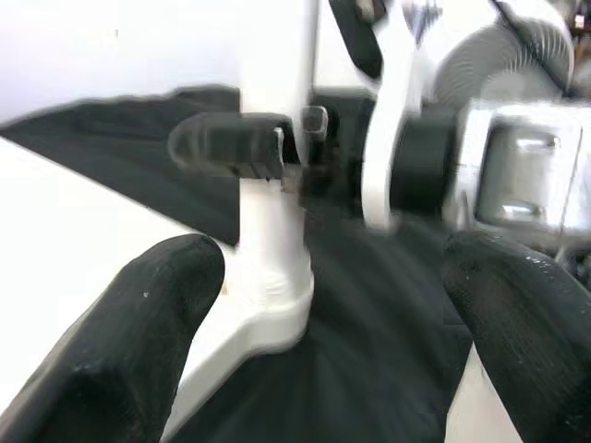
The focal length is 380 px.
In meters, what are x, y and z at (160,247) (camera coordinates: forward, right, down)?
(0.083, -0.030, 0.006)

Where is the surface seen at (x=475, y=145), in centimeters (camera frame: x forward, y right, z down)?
(13.1, 6.2, -2.6)

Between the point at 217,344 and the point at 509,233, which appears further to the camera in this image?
the point at 217,344

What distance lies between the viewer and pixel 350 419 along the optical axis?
0.21 m

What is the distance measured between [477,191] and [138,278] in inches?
4.54

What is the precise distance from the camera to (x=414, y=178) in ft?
0.46

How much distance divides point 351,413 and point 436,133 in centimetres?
16.3

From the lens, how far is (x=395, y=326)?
268 millimetres

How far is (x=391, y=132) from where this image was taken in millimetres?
141

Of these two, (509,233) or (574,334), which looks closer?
(574,334)

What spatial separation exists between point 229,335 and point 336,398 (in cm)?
7.3

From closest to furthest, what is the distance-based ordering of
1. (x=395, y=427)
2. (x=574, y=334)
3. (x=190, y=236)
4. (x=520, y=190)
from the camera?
(x=574, y=334)
(x=190, y=236)
(x=520, y=190)
(x=395, y=427)

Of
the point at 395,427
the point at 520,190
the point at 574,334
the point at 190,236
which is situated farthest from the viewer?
the point at 395,427

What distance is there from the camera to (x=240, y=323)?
225mm

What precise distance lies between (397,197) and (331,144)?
3.5 cm

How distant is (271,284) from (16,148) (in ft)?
1.06

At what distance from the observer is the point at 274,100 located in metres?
0.15

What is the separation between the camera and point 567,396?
5.9 cm

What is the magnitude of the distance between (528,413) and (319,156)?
11.3 cm

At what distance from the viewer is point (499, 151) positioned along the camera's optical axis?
12.7 centimetres

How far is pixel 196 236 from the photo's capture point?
93mm

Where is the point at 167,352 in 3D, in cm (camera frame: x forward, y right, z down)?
(6.7, -2.3, 2.4)

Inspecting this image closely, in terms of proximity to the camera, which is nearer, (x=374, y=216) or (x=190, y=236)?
(x=190, y=236)
